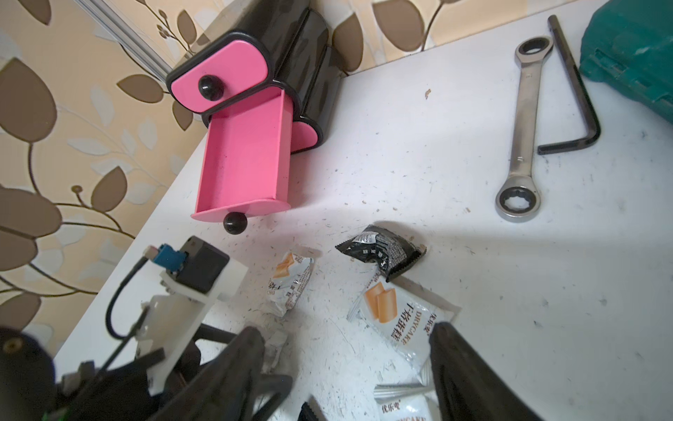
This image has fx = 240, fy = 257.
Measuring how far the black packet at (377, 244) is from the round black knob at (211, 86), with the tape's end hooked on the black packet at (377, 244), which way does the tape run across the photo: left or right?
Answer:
left
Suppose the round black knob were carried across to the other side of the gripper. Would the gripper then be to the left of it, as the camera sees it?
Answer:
yes
